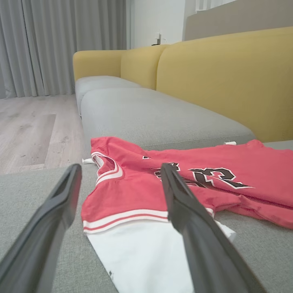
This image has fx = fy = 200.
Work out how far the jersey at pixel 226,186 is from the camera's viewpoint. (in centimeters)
Close to 29.4 centimeters.

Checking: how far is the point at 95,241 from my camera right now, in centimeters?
Maybe 20.8 centimeters.

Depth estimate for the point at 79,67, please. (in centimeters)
The depth is 250.1 centimeters.

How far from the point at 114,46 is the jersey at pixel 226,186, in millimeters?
My estimate is 3513 millimeters.

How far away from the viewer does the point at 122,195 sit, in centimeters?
Approximately 27.3 centimeters.

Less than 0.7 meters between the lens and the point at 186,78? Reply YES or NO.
NO

